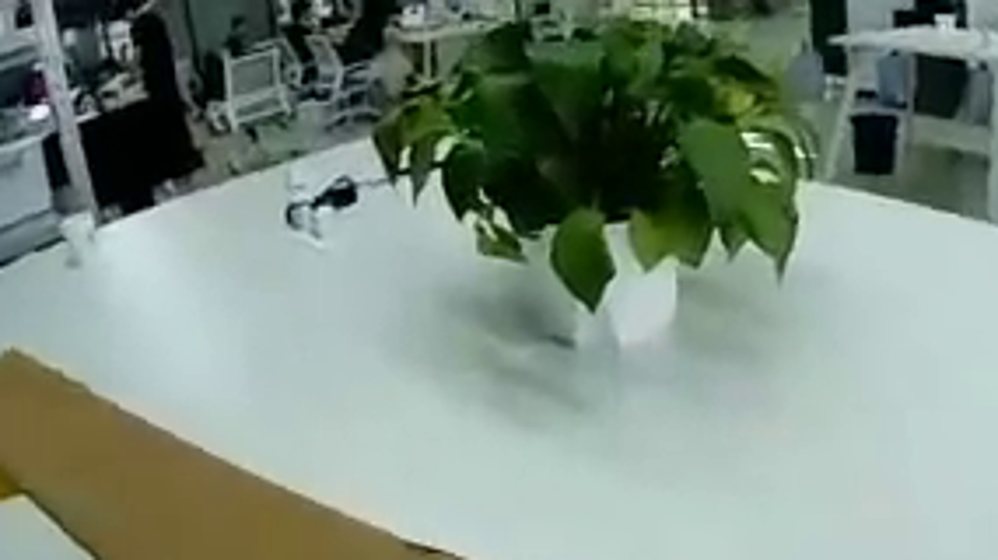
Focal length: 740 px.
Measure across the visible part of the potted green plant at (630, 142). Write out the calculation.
True span ≈ 25.4 cm
Opposite edges: (520, 260), (724, 43)
Span in the image = sqrt((724 - 520)^2 + (260 - 43)^2) = 298 px
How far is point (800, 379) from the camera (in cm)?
58.8
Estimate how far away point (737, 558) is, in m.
0.42
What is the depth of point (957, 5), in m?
4.10
